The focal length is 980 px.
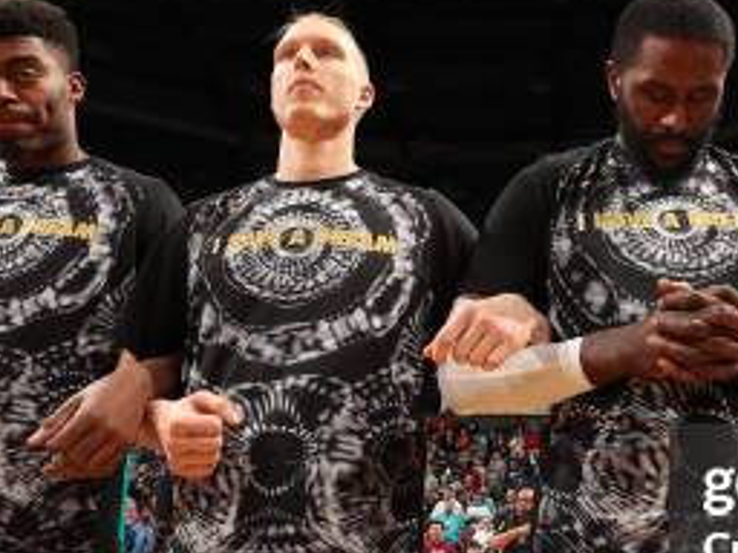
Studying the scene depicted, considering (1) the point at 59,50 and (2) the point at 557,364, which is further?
(1) the point at 59,50

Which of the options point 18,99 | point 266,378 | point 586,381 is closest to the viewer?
point 586,381

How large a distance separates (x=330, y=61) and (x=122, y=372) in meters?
0.81

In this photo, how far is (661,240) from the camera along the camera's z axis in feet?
5.81

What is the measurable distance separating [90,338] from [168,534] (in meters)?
0.48

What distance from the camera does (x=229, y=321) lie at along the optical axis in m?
1.98

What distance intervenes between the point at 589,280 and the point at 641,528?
0.47m

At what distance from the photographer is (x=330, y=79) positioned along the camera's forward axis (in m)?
2.20

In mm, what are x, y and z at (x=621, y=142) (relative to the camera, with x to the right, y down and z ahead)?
(510, -270, 1947)

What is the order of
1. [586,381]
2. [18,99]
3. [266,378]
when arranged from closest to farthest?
[586,381] < [266,378] < [18,99]

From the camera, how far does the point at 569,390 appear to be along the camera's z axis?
1.60 metres

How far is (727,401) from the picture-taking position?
1623mm

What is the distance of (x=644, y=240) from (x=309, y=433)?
0.71 meters

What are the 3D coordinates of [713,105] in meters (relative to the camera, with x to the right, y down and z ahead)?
(0.64, -0.32, 1.78)

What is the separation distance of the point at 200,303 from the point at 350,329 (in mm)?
325

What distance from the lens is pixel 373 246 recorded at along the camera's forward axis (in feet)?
6.60

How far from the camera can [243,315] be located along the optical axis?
1.98 metres

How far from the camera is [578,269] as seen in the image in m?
1.80

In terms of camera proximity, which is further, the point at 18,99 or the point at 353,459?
the point at 18,99

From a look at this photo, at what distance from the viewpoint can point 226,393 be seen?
75.3 inches

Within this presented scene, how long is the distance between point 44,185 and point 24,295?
0.30m

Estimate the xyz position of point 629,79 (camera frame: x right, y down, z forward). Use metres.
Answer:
(0.50, -0.37, 1.83)
